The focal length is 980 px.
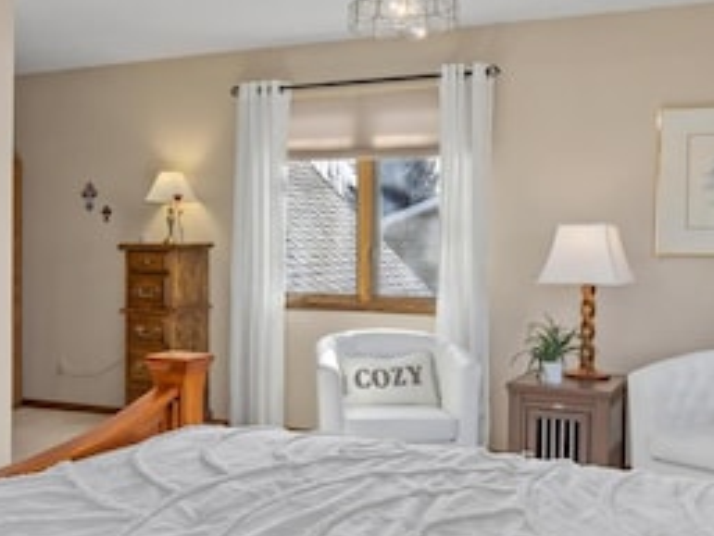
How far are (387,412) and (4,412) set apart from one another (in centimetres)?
187

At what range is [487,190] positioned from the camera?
18.0ft

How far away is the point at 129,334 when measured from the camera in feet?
20.0

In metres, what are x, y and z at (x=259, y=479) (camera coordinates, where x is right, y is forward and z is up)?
(-0.20, 1.91, -0.42)

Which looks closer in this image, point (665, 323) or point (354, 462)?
point (354, 462)

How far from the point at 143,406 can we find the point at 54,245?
4.42 meters

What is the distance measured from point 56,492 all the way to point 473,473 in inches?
33.4

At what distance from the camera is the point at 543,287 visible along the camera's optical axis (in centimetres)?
547

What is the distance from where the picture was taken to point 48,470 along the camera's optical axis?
2000 mm

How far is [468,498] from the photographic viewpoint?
1.84 m

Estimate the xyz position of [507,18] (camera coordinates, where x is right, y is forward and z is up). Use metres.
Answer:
(0.79, 5.35, 1.34)

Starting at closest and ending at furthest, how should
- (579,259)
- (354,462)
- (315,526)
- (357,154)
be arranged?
(315,526) → (354,462) → (579,259) → (357,154)

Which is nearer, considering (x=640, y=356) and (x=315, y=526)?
(x=315, y=526)

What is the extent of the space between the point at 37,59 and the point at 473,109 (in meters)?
2.89

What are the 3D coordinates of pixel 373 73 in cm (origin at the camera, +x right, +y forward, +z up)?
(8, 583, 115)

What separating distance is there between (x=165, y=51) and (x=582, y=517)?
497 cm

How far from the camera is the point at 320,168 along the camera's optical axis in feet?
19.9

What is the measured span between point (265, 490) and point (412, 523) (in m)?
0.33

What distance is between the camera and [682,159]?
5140 mm

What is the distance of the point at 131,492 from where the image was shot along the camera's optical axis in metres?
1.82

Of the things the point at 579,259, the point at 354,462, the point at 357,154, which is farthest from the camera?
the point at 357,154

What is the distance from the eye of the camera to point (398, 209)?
5.93 m
